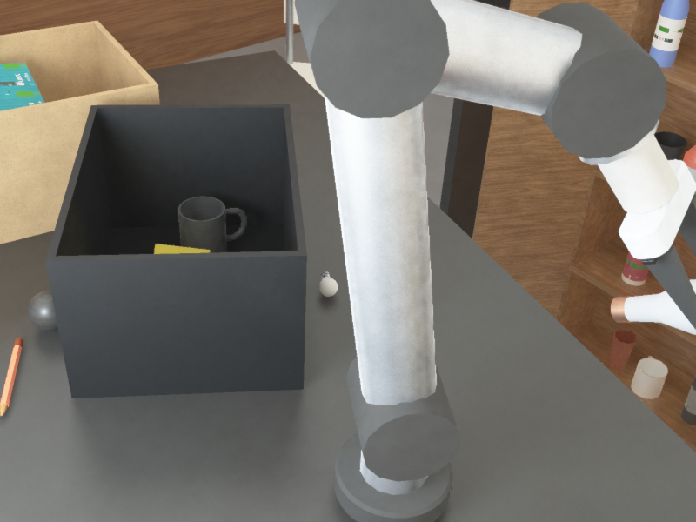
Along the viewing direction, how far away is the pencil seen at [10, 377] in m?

1.14

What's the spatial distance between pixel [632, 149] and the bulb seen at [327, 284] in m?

0.60

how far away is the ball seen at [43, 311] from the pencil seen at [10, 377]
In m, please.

0.10

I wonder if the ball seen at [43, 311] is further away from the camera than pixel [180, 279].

Yes.

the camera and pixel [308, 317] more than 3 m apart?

No.

